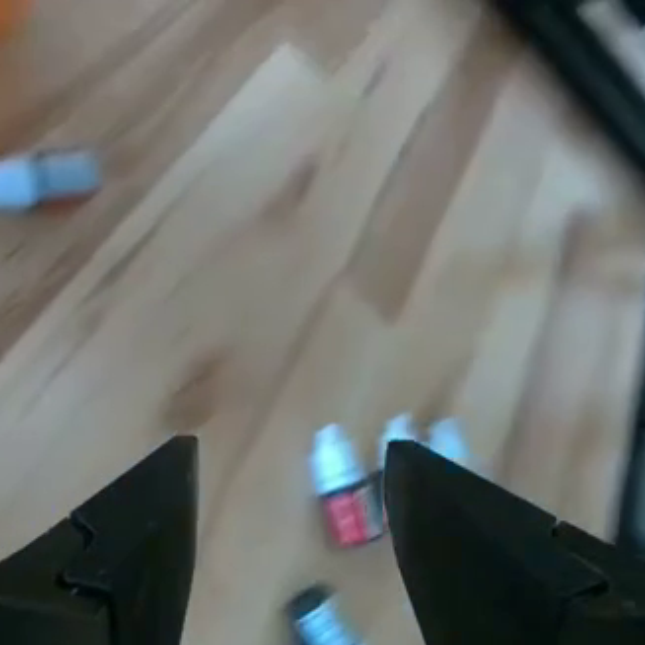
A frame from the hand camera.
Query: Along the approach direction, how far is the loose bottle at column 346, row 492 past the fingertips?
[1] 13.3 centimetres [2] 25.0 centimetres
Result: 1
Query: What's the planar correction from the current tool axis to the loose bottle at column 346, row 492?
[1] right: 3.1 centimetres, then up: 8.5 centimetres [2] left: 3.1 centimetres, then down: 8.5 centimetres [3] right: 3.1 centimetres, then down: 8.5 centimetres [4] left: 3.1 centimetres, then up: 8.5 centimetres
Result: 3
